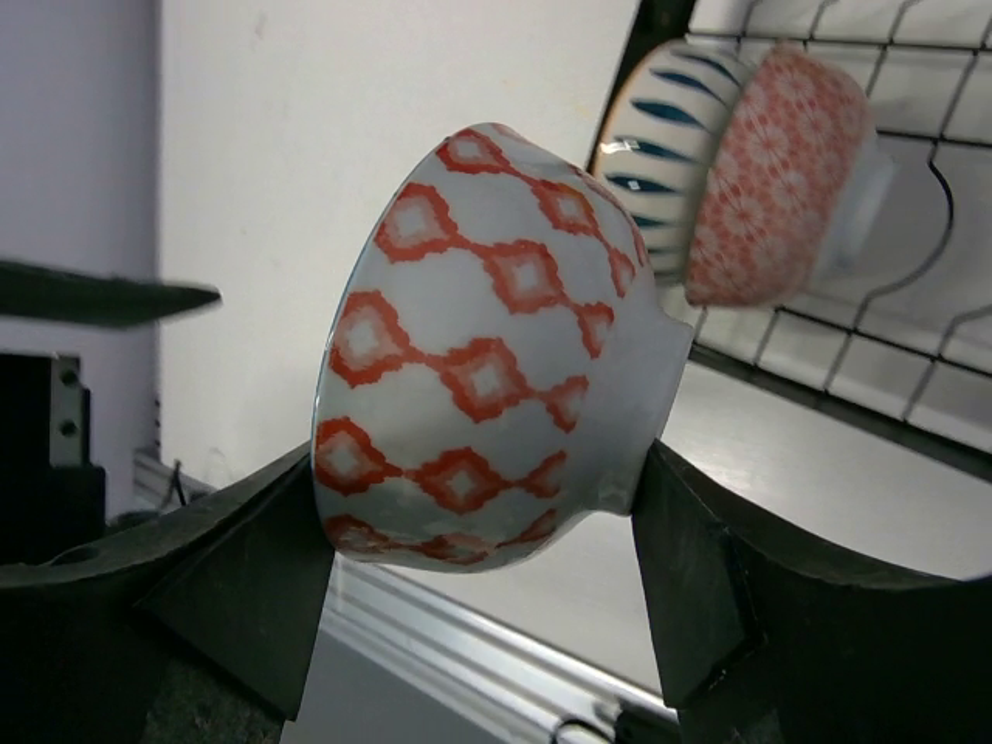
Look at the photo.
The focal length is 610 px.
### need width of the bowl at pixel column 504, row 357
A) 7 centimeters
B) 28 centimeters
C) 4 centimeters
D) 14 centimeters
A

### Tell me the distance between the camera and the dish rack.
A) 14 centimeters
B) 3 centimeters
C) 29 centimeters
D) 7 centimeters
C

